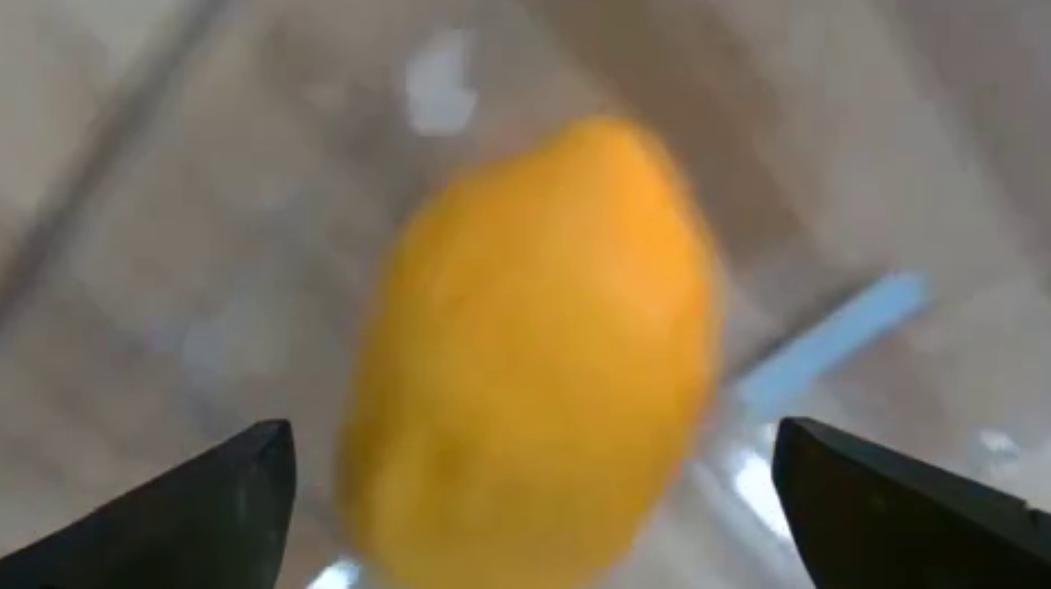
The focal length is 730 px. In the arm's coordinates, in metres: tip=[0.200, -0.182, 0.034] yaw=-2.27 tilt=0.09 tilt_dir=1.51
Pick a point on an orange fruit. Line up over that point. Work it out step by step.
Orange fruit: at (529, 359)
Going straight down, the gripper lands at: (549, 452)
Offset right in the picture ≈ -0.003 m
Offset up in the picture ≈ 0.019 m
Picture right, in the arm's axes = (cos(yaw), sin(yaw)) = (cos(-2.27), sin(-2.27)) = (-0.644, -0.765)
Picture up, in the arm's axes = (-sin(yaw), cos(yaw)) = (0.765, -0.644)
Move = offset right · picture right + offset up · picture up = -0.003 · (-0.644, -0.765) + 0.019 · (0.765, -0.644) = (0.016, -0.010) m
New position = tip + move = (0.200, -0.182) + (0.016, -0.010) = (0.216, -0.192) m
Length of the move = √(0.016² + (-0.010)²) = 0.019 m
Lined up to begin with (within 0.02 m)? 0.019 < 0.02, so yes
